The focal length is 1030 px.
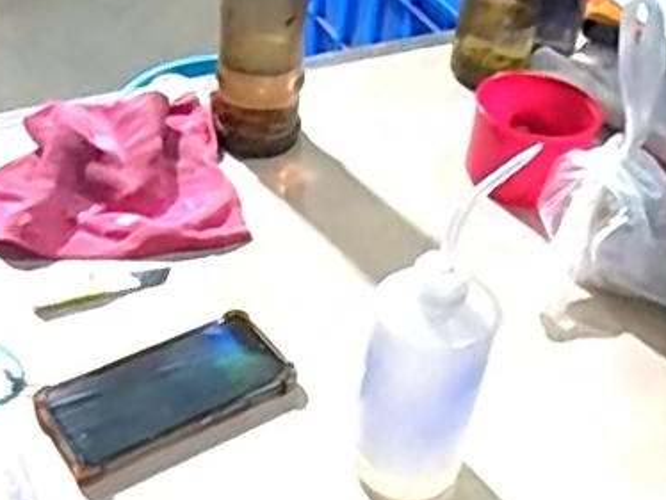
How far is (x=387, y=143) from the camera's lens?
1.001 meters

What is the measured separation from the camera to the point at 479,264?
2.533 feet

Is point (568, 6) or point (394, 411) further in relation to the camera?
point (568, 6)

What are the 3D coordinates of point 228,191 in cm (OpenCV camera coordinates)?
(-8.7, -4.9, 86.0)

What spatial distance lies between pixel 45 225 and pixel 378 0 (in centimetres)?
93.9

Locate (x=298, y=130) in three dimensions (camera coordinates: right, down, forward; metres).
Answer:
(-0.031, -0.107, 0.921)

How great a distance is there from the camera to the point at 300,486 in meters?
0.641

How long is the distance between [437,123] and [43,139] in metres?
0.392

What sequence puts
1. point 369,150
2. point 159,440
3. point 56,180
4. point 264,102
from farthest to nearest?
point 369,150, point 264,102, point 56,180, point 159,440

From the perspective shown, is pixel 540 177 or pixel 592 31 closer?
pixel 540 177

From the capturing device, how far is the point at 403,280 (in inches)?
22.50

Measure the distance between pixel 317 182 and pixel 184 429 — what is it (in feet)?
1.027

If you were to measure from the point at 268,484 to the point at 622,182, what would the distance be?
355mm

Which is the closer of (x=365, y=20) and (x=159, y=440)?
(x=159, y=440)

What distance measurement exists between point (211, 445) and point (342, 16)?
1.189 meters

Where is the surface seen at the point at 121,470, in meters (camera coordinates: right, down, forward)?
(-0.130, 0.136, 0.633)

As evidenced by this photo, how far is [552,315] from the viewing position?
0.776 meters

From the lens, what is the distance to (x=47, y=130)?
33.29 inches

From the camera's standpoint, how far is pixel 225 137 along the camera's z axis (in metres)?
0.922

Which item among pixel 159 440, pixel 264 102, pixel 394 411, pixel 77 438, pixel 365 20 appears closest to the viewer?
pixel 394 411

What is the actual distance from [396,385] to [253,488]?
0.125 m

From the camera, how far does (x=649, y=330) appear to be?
77.8 cm

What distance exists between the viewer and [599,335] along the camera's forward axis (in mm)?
772
